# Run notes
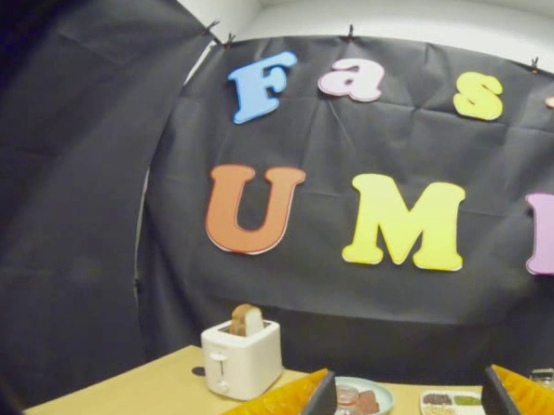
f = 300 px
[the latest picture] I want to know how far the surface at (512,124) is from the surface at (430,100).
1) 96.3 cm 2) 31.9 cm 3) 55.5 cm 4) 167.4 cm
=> 2)
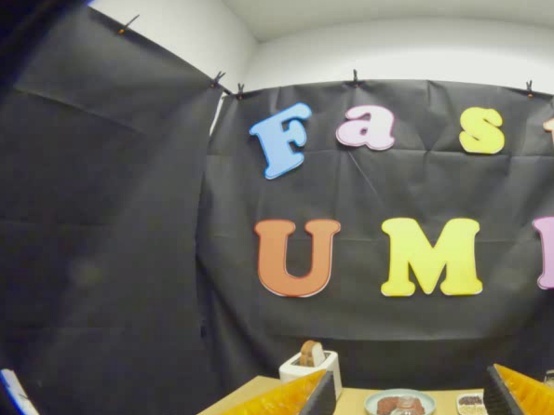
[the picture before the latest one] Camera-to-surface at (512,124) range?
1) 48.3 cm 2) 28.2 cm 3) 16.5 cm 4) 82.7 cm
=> 4)
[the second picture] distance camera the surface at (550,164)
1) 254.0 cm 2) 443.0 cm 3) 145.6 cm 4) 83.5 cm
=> 4)
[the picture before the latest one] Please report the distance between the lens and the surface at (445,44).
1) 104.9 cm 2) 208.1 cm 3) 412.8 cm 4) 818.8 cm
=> 1)
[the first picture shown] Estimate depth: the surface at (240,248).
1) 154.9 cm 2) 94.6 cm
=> 2)
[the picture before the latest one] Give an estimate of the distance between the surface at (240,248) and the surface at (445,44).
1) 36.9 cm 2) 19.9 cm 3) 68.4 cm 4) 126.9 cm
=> 4)
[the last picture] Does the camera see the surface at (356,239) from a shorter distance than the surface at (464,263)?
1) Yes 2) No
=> 2)
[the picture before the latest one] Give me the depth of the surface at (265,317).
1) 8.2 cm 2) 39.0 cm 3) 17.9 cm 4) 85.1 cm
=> 4)
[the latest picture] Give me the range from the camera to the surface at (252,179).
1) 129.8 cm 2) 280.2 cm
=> 1)
